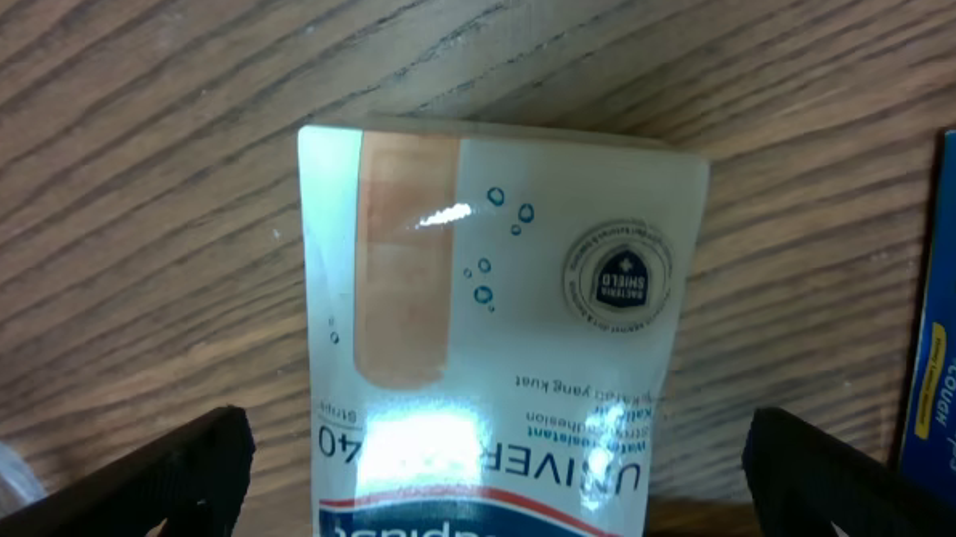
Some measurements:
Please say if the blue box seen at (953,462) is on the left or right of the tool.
Right.
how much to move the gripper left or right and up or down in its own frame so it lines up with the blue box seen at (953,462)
11.5 cm right / 3.1 cm down.
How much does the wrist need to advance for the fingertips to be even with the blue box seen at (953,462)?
2.3 cm.
